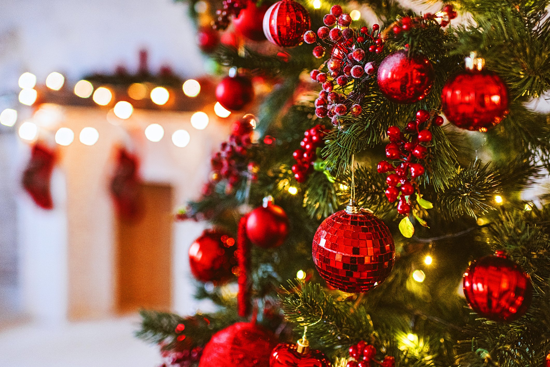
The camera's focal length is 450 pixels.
Operator: Estimate the camera's range to the red berry cluster at (343, 63).
A. 67.3 cm B. 45.3 cm
Robot: B.
Operator: Along whichever side is longest, how long is the red berry cluster at (343, 63)?
A. 34.1 cm B. 19.4 cm C. 11.0 cm
Robot: C.
